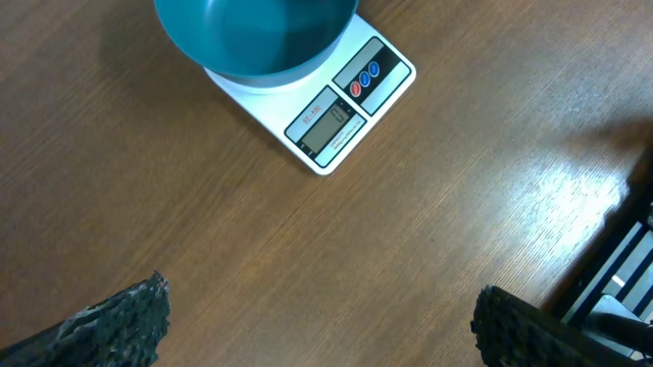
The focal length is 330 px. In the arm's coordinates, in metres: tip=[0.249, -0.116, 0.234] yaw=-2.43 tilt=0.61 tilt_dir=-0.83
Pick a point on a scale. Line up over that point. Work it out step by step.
Scale: pixel (320, 111)
Going straight down, the gripper lands at: (329, 253)
Offset right in the image ≈ -0.010 m
Offset up in the image ≈ 0.141 m
Image right, in the arm's axes = (cos(yaw), sin(yaw)) = (cos(-2.43), sin(-2.43)) = (-0.757, -0.653)
Image up, in the arm's axes = (-sin(yaw), cos(yaw)) = (0.653, -0.757)
Move = offset right × image right + offset up × image up = -0.010 × (-0.757, -0.653) + 0.141 × (0.653, -0.757) = (0.100, -0.100) m
Goal = tip + move = (0.249, -0.116) + (0.100, -0.100) = (0.349, -0.216) m
Length of the move = √(0.100² + (-0.100)²) = 0.141 m
Already lined up (within 0.02 m)? 0.141 ≥ 0.02, so no
